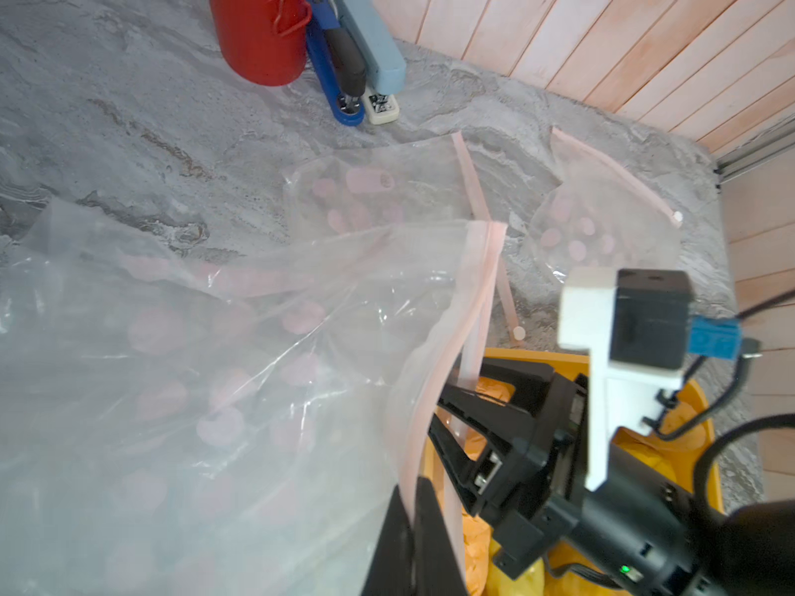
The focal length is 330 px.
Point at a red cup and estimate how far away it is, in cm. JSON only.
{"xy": [260, 28], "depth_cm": 30.7}
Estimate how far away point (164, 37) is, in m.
0.345
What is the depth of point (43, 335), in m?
0.273
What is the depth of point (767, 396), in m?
0.545
